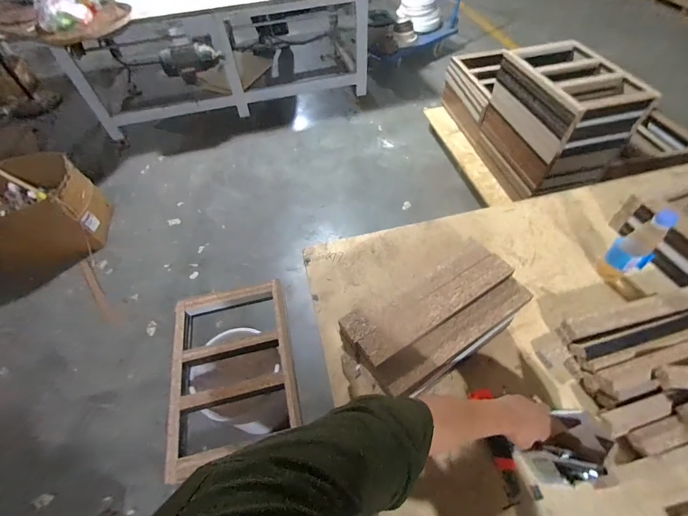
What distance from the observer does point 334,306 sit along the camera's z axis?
0.755m

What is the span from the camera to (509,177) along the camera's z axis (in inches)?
73.75

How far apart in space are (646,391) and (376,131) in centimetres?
241.9

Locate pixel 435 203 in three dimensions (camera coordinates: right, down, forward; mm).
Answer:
(569, -340, 2081)

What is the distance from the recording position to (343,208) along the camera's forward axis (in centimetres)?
231.4

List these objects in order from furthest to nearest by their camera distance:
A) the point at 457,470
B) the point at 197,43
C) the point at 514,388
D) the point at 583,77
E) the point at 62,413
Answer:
the point at 197,43, the point at 583,77, the point at 62,413, the point at 514,388, the point at 457,470

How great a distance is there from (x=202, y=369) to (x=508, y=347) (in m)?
0.961

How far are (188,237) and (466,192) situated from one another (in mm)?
1708

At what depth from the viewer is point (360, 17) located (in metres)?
2.414

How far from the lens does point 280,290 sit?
4.110 feet

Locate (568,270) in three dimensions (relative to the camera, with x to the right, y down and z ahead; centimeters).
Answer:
(53.9, 2.9, 79.9)

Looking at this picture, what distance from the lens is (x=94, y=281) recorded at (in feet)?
5.956

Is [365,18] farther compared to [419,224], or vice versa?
[365,18]

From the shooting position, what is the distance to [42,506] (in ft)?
4.266

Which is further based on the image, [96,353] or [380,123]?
[380,123]

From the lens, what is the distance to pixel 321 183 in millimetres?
2400

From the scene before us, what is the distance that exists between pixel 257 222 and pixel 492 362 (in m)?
1.872

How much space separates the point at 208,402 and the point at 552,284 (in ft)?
3.325

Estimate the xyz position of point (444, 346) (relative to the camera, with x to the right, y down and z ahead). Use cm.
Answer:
(16.3, 14.4, 54.1)

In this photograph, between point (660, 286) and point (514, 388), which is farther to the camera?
point (660, 286)

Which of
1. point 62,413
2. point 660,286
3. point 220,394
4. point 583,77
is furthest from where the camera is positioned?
point 583,77

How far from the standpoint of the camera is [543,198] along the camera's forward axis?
93.6cm

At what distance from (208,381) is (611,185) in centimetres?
138.4
